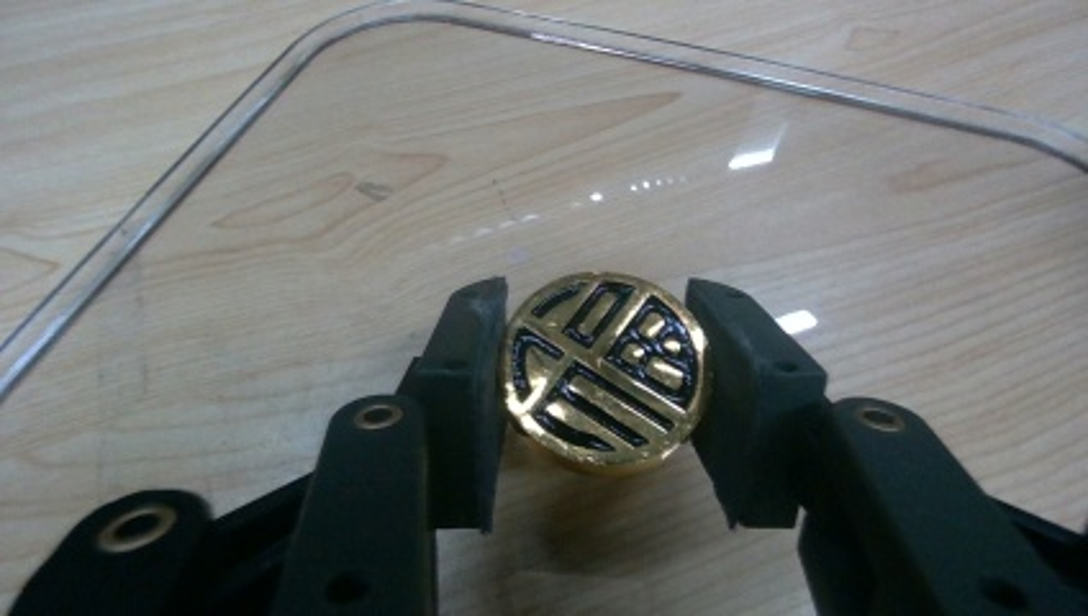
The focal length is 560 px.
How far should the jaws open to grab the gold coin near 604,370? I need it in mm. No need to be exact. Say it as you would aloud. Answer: thirty-one millimetres
